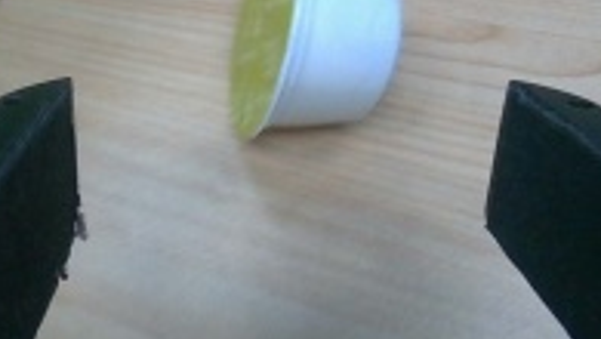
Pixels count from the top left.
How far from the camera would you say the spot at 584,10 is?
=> The spot at 584,10 sits about 20.1 cm away.
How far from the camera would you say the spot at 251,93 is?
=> The spot at 251,93 sits about 16.3 cm away.
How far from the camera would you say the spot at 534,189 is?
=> The spot at 534,189 sits about 9.6 cm away.
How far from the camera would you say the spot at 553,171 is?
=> The spot at 553,171 sits about 9.2 cm away.
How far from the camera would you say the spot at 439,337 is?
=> The spot at 439,337 sits about 14.9 cm away.
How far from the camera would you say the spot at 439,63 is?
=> The spot at 439,63 sits about 18.8 cm away.
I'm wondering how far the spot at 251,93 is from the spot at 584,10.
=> It comes to 10.5 cm.
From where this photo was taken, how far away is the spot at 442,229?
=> Looks like 16.2 cm.
